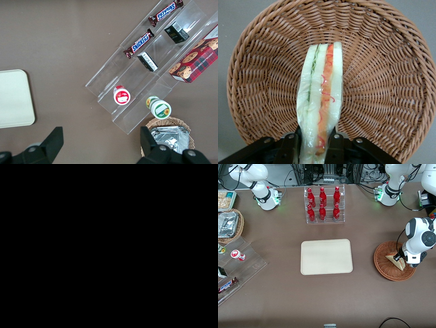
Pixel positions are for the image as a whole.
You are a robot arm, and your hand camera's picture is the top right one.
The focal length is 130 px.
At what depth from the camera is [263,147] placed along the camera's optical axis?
10.1 cm

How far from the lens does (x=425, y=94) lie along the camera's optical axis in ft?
0.573

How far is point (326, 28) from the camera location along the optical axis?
20.2 cm

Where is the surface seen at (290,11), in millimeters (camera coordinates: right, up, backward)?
(-47, 91, -164)

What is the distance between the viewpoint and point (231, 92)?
0.192m

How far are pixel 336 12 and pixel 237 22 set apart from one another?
16.8 cm

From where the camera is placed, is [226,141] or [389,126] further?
[226,141]

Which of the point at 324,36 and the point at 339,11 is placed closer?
the point at 339,11

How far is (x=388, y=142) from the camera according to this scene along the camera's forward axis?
0.213 meters

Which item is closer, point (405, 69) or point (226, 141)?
point (405, 69)

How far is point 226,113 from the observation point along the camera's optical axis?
0.258 m

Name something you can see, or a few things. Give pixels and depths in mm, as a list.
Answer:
- basket (381, 78): 212 mm
- sandwich (320, 102): 136 mm

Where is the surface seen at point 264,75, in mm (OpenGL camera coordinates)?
(-108, 13, -223)

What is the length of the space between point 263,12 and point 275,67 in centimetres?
8.6

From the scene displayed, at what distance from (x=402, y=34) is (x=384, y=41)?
0.027 metres

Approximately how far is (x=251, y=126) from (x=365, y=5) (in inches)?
9.42

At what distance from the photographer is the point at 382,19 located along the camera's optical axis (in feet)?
0.531

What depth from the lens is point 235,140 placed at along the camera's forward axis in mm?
271
